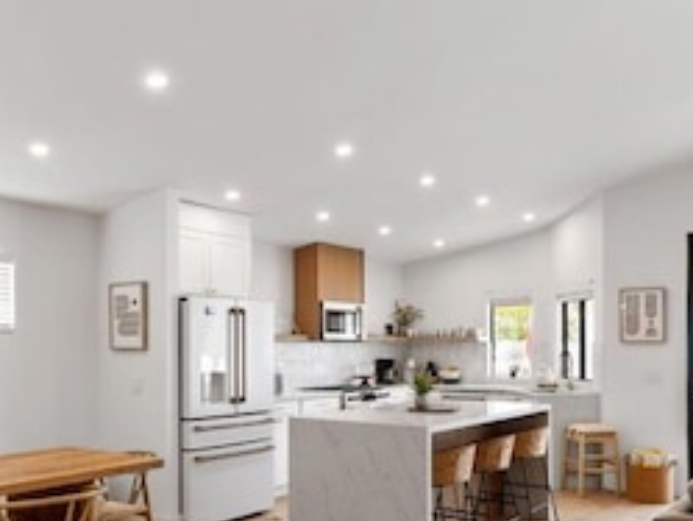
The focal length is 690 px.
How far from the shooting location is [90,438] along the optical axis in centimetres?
585

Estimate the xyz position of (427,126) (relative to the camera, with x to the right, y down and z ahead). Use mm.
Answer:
(564, -856, 4930)

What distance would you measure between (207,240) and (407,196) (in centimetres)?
184

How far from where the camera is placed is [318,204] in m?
6.37

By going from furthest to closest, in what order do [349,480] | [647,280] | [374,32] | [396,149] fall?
[647,280], [396,149], [349,480], [374,32]

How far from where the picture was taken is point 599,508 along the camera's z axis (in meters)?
5.86

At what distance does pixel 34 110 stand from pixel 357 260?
4.75 meters

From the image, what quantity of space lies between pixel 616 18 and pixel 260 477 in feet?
14.2

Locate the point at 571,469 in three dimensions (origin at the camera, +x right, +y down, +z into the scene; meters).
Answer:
(2.33, 2.18, 6.78)

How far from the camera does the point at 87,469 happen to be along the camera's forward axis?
3.59 meters

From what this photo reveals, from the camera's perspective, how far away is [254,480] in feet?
19.0

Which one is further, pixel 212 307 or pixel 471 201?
pixel 471 201

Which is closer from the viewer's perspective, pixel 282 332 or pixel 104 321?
pixel 104 321

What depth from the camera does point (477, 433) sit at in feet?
16.6

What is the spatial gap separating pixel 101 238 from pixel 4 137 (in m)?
1.87

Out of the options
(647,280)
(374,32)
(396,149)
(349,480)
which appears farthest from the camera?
(647,280)

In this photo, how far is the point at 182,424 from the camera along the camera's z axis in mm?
5350

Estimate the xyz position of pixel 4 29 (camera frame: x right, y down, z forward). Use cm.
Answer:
(-145, -94, 321)

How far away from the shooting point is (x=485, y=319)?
8596 millimetres

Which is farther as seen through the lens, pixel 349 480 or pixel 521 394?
pixel 521 394

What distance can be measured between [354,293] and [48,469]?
491 cm

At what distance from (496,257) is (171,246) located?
14.8 feet

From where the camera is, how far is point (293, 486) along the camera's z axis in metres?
4.53
